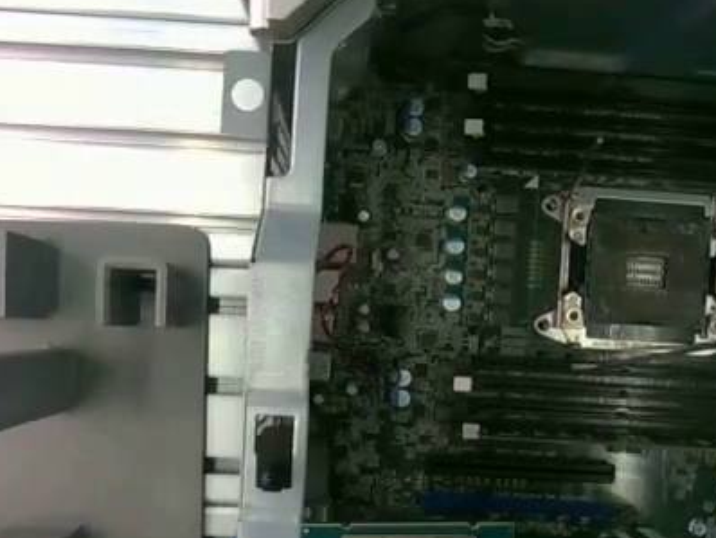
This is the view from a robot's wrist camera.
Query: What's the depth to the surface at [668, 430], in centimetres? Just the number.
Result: 33.2
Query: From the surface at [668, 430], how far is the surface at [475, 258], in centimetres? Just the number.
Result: 12.4
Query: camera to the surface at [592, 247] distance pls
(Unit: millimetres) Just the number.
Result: 337
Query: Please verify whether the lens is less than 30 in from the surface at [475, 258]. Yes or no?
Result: yes
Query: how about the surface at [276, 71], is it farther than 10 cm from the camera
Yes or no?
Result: yes
